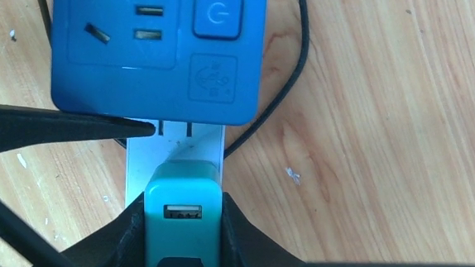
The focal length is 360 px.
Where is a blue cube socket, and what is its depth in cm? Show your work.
Position in the image: (158, 21)
Opposite edges: (52, 34), (262, 41)
Size in the image = √((262 - 52)² + (41 - 34)²) = 210 px
Actual size ≈ 5.8 cm
Distance = focal length × actual size / size in the image = 360 × 5.8 / 210 = 9.9 cm
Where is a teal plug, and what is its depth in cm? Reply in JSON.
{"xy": [182, 190], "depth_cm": 11.6}
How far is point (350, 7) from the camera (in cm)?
17.0
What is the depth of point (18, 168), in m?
0.205
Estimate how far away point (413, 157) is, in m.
0.177
